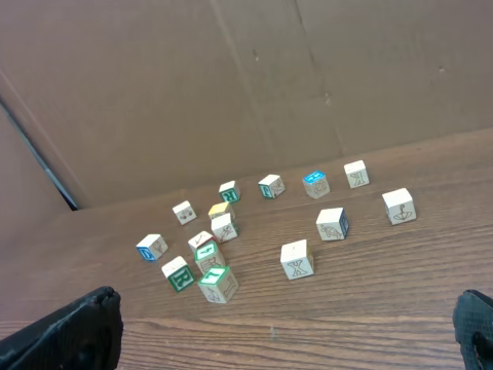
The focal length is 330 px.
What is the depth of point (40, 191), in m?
0.991
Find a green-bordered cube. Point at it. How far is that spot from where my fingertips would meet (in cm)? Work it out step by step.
Where the fingertips would meet: at (295, 306), depth ≈ 9.5 cm
Green-bordered cube: at (177, 270), depth ≈ 42.6 cm
Forward = object depth − fingertip depth = 42.6 − 9.5 = 33.1 cm
Right of the fingertips ≈ -15.2 cm
Down from the fingertips ≈ 7.7 cm
Straight-line distance = √(forward² + right² + down²) = √(33.1² + (-15.2)² + 7.7²) = 37.2 cm
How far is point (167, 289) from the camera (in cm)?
44.8
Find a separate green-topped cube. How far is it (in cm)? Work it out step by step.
Location: (209, 257)
Edge pixels: (197, 263), (219, 252)
Size in the image = √((219 − 197)² + (263 − 252)²) = 25 px
Real size ≈ 3.2 cm
Depth = focal length × real size ÷ size in the image = 330 × 3.2 ÷ 25 = 42.2 cm
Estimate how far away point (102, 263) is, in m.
0.585
